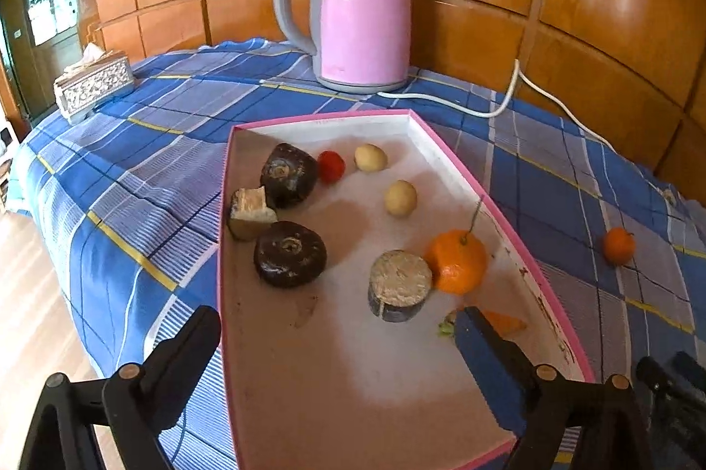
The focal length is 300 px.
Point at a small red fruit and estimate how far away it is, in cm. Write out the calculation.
Pixel: (329, 162)
Edge pixels: (330, 150), (333, 183)
Span in the image = √((333 − 330)² + (183 − 150)²) = 33 px
True span ≈ 2.7 cm
Depth = focal length × true span ÷ span in the image = 300 × 2.7 ÷ 33 = 24.5 cm
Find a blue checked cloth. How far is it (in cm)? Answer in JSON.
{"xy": [120, 193], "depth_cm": 24.7}
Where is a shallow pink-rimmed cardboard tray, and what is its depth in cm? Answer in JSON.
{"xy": [351, 411], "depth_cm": 13.2}
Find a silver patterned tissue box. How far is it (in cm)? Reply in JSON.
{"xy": [107, 76], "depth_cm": 41.0}
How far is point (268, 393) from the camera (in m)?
0.14
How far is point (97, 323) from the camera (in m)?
0.20
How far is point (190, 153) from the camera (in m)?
0.29
